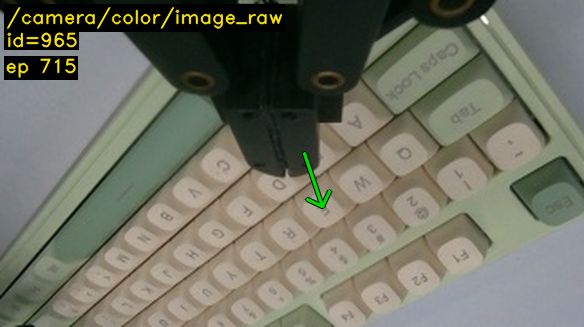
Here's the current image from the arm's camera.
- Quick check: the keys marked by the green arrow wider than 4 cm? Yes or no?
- no
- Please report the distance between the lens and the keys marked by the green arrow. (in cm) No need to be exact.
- Roughly 15 cm.
